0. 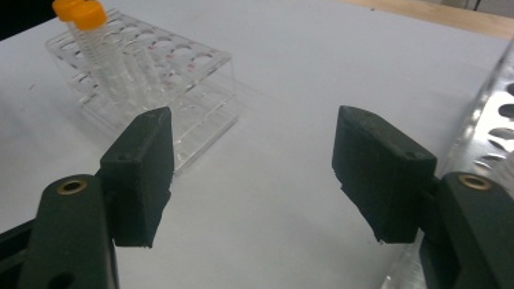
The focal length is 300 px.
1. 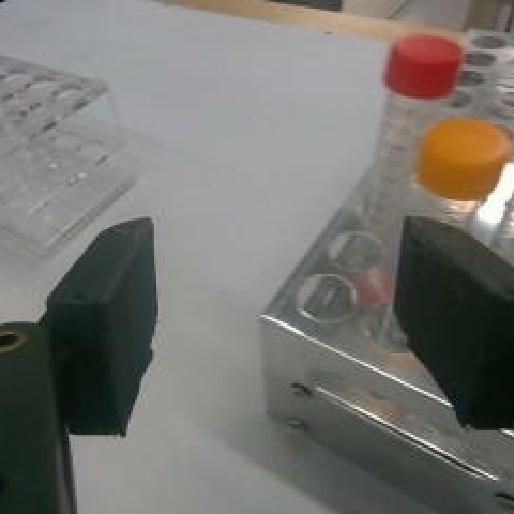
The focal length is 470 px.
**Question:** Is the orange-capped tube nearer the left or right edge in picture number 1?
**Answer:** Right

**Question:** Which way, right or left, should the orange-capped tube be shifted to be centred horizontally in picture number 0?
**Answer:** Right

